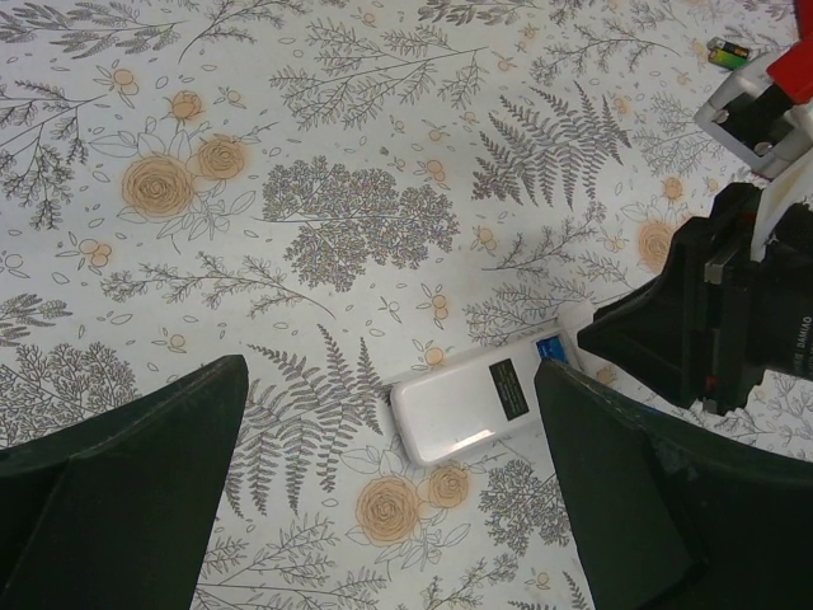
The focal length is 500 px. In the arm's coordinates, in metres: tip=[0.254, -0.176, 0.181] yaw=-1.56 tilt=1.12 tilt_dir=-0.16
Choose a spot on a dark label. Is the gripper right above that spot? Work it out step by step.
Dark label: pixel (515, 406)
Where the gripper would land: (309, 393)
Offset right in the image ≈ 0.128 m
Offset up in the image ≈ -0.007 m
Image right, in the arm's axes = (cos(yaw), sin(yaw)) = (cos(-1.56), sin(-1.56)) = (0.011, -1.000)
Image up, in the arm's axes = (-sin(yaw), cos(yaw)) = (1.000, 0.011)
Move = offset right × image right + offset up × image up = 0.128 × (0.011, -1.000) + (-0.007) × (1.000, 0.011) = (-0.006, -0.128) m
New position = tip + move = (0.254, -0.176) + (-0.006, -0.128) = (0.248, -0.304) m
Length of the move = √((-0.006)² + (-0.128)²) = 0.128 m
Lined up (within 0.02 m)? 0.128 ≥ 0.02, so no
